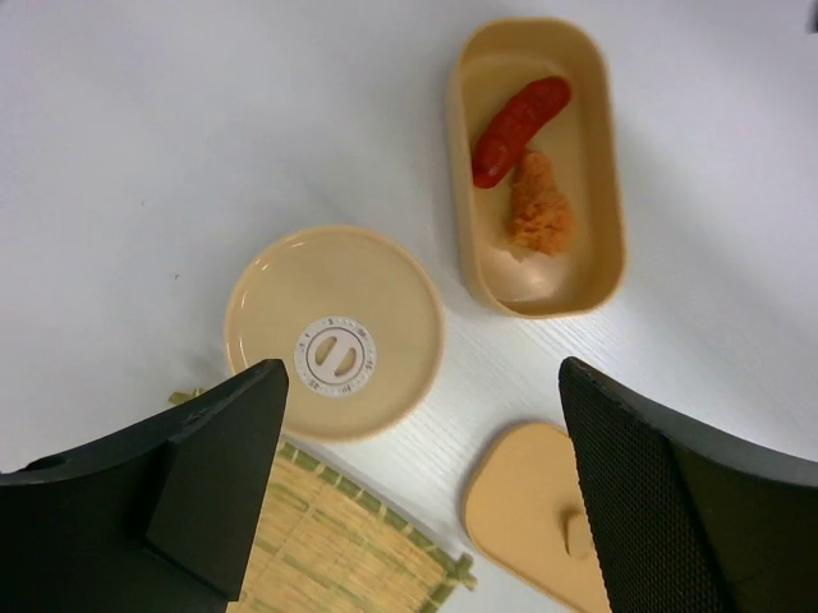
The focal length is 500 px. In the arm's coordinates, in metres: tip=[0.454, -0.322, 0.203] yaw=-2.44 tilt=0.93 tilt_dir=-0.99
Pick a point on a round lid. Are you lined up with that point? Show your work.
Round lid: pixel (334, 300)
Going straight down, the gripper lands at: (385, 354)
Gap right in the picture: about -0.027 m
Gap up in the picture: about 0.028 m
Picture right, in the arm's axes = (cos(yaw), sin(yaw)) = (cos(-2.44), sin(-2.44)) = (-0.764, -0.645)
Picture up, in the arm's axes = (-sin(yaw), cos(yaw)) = (0.645, -0.764)
Move = gap right * picture right + gap up * picture up = -0.027 * (-0.764, -0.645) + 0.028 * (0.645, -0.764) = (0.039, -0.004) m
Target = tip + move = (0.454, -0.322) + (0.039, -0.004) = (0.493, -0.326) m
Length of the move = sqrt(0.039^2 + (-0.004)^2) = 0.039 m
Lined up (within 0.02 m)? 0.039 >= 0.02, so no
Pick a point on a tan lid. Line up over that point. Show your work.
Tan lid: pixel (524, 510)
Going straight down, the gripper lands at: (385, 354)
Gap right in the picture: about 0.102 m
Gap up in the picture: about -0.111 m
Picture right, in the arm's axes = (cos(yaw), sin(yaw)) = (cos(-2.44), sin(-2.44)) = (-0.764, -0.645)
Picture up, in the arm's axes = (-sin(yaw), cos(yaw)) = (0.645, -0.764)
Move = gap right * picture right + gap up * picture up = 0.102 * (-0.764, -0.645) + (-0.111) * (0.645, -0.764) = (-0.150, 0.019) m
Target = tip + move = (0.454, -0.322) + (-0.150, 0.019) = (0.304, -0.303) m
Length of the move = sqrt((-0.150)^2 + 0.019^2) = 0.151 m
Lined up already (within 0.02 m)? 0.151 >= 0.02, so no
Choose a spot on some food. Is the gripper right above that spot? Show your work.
Food: pixel (538, 102)
Going straight down, the gripper lands at: (385, 354)
Gap right in the picture: about 0.101 m
Gap up in the picture: about 0.160 m
Picture right, in the arm's axes = (cos(yaw), sin(yaw)) = (cos(-2.44), sin(-2.44)) = (-0.764, -0.645)
Picture up, in the arm's axes = (-sin(yaw), cos(yaw)) = (0.645, -0.764)
Move = gap right * picture right + gap up * picture up = 0.101 * (-0.764, -0.645) + 0.160 * (0.645, -0.764) = (0.026, -0.187) m
Target = tip + move = (0.454, -0.322) + (0.026, -0.187) = (0.480, -0.509) m
Length of the move = sqrt(0.026^2 + (-0.187)^2) = 0.189 m
Lined up (within 0.02 m)? 0.189 >= 0.02, so no
